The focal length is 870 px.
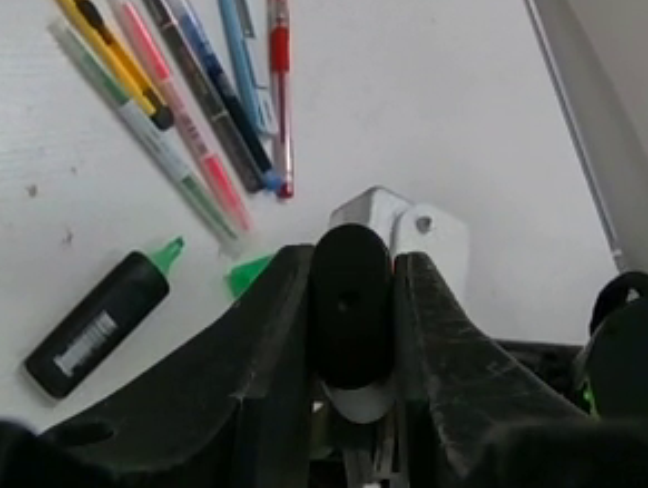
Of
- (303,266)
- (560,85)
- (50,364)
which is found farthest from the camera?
(560,85)

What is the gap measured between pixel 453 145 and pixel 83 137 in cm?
32.4

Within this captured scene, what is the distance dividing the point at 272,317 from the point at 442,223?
0.630 feet

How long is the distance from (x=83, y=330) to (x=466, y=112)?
0.405m

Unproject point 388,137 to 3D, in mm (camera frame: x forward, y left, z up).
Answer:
(612, -46, 76)

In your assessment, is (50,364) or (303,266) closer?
(303,266)

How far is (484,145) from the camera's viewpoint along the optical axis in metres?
0.706

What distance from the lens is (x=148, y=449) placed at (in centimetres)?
7.1

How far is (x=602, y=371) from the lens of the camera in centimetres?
27.3

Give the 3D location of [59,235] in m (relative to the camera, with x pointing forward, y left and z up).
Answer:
(0.410, 0.121, 0.005)

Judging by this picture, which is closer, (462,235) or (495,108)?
(462,235)

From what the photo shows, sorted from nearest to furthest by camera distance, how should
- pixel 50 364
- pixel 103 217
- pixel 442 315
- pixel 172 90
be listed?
pixel 442 315 → pixel 50 364 → pixel 103 217 → pixel 172 90

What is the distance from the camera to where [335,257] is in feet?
0.418

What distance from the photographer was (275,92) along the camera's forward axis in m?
0.536

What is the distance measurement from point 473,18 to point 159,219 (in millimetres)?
414

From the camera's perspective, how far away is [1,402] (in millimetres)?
372

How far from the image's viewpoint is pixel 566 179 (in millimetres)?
800

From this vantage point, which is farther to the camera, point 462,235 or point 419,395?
point 462,235

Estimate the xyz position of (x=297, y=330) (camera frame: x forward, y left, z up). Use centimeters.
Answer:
(11.2, 0.3, -1.1)

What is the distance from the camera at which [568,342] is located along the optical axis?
2.364 feet

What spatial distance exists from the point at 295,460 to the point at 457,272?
19.9cm

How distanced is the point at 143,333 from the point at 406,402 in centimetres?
35.6

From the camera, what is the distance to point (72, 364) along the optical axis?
38.5 cm
